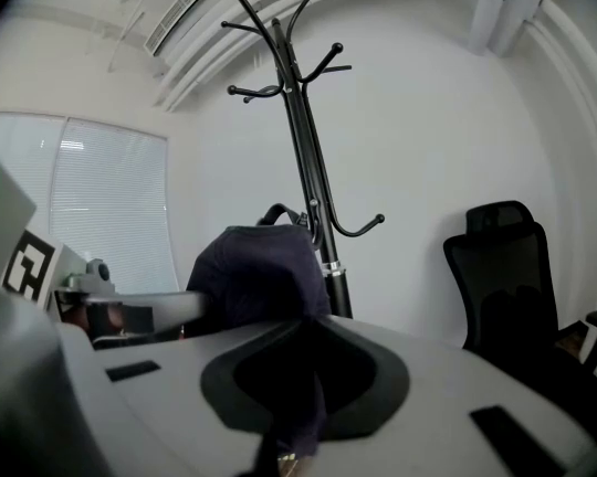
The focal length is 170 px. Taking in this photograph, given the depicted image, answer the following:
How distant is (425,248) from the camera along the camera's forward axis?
0.724 m

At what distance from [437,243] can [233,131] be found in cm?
169.9

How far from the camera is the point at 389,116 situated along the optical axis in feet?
2.334

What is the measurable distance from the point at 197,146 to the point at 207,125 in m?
0.252

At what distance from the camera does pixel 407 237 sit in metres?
0.762

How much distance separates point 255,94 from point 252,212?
3.144 feet

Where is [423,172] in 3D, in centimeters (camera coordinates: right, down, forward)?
(63.2, -32.9, 68.1)

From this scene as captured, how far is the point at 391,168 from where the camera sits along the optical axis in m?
0.756

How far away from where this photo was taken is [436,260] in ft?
2.296

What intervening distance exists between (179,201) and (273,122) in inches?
47.05

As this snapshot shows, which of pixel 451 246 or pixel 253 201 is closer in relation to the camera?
pixel 451 246

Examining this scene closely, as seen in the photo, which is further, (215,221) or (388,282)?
(215,221)

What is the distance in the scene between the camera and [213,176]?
1.390 meters

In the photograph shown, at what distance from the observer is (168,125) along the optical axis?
1401mm

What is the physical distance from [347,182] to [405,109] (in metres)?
0.536

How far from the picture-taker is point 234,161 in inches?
49.56

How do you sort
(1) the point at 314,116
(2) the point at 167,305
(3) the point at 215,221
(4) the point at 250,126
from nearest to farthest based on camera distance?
(2) the point at 167,305, (1) the point at 314,116, (4) the point at 250,126, (3) the point at 215,221

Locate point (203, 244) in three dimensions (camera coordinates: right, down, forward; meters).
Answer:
(-0.902, 0.063, 1.483)

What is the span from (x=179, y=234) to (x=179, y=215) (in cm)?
18.8

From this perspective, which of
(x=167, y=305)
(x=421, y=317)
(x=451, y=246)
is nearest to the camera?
(x=167, y=305)

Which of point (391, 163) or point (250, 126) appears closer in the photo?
point (391, 163)

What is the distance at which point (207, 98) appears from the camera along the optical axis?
1.492m

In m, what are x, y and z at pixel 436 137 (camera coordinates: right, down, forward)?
(0.705, -0.518, 0.618)
